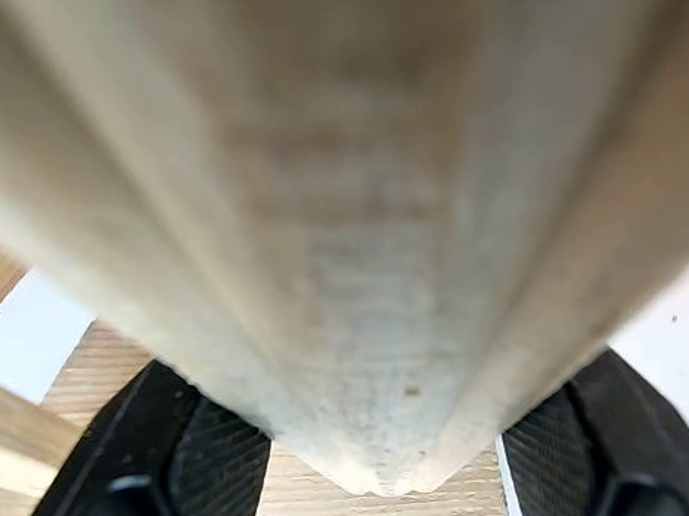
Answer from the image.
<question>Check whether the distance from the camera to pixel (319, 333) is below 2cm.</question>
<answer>Nope</answer>
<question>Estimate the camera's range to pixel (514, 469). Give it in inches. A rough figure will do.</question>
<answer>3in</answer>
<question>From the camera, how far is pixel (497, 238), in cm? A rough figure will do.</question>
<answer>4cm</answer>
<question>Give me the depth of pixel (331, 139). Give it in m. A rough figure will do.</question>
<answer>0.04m</answer>
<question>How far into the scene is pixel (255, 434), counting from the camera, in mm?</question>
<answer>77mm</answer>
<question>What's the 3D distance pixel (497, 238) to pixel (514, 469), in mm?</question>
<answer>53mm</answer>
